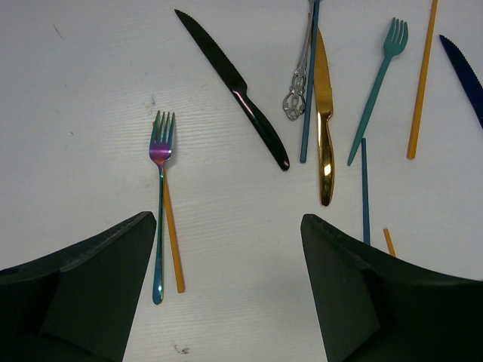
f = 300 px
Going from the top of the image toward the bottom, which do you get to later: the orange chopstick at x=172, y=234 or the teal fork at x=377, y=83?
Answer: the orange chopstick
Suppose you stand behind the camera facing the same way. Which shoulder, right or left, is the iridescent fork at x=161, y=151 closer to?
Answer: left
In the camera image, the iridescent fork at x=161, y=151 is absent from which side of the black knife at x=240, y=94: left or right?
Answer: right
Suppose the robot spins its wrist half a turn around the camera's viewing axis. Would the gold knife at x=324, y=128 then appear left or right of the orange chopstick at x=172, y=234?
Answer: left
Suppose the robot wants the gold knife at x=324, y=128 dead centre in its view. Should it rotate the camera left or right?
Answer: right
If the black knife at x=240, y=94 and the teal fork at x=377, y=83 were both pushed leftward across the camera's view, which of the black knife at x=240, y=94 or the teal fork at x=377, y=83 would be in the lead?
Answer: the black knife
